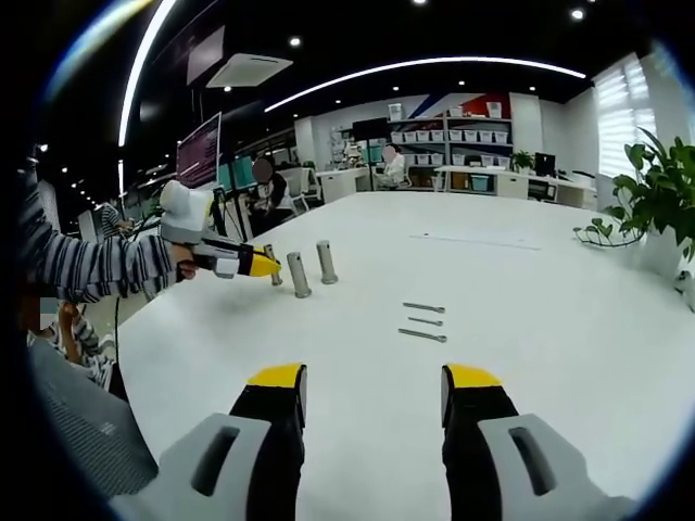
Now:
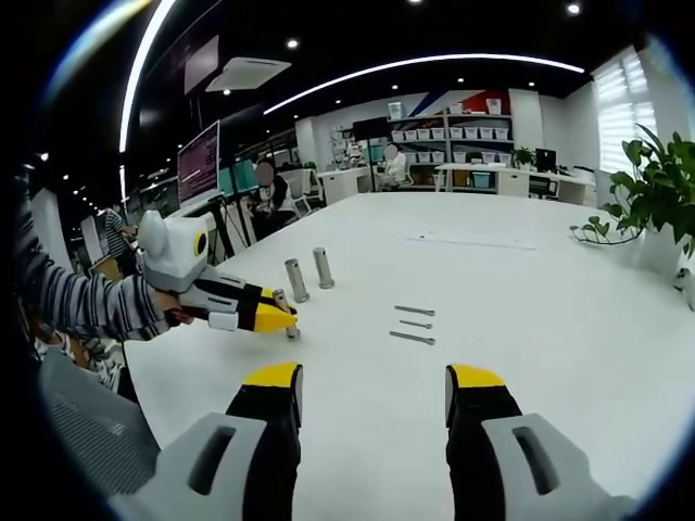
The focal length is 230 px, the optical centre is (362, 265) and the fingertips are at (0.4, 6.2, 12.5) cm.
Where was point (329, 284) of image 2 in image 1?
[332, 280]
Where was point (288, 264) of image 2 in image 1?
[290, 257]
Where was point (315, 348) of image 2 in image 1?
[318, 344]
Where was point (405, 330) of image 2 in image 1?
[414, 327]
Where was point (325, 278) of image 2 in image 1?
[328, 273]
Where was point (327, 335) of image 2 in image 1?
[330, 331]
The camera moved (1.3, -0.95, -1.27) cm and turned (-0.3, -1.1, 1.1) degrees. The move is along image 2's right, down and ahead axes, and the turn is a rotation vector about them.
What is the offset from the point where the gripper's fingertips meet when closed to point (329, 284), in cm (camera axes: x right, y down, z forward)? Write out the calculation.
Same point in image 1: (332, 280)
Lens distortion: small
With the camera's turn undone = (332, 280) rotated by (0.3, 1.1, -1.1) degrees = (337, 279)
Parallax in x = 337 − 329 = 8 px, too small to triangulate
Estimated depth ≈ 36.8 cm
Right of the camera ≈ -5.3 cm
Down from the camera ≈ 3.2 cm
From the fingertips = (right, down, depth) − fingertips = (-5.3, 3.2, 36.8) − (0.4, 6.2, 12.5) = (-5.7, -3.0, 24.3) cm
Between the fingers? no
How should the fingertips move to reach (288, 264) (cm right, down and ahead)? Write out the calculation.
Same point in image 1: (290, 257)
Lens distortion: small
With the camera's turn undone = (290, 257) rotated by (0.3, 1.1, -1.1) degrees = (295, 257)
Parallax in x = 295 − 288 = 7 px, too small to triangulate
Estimated depth ≈ 31.5 cm
Right of the camera ≈ -10.5 cm
Down from the camera ≈ -0.1 cm
From the fingertips = (right, down, depth) − fingertips = (-10.5, -0.1, 31.5) − (0.4, 6.2, 12.5) = (-10.9, -6.3, 19.0) cm
Between the fingers? no
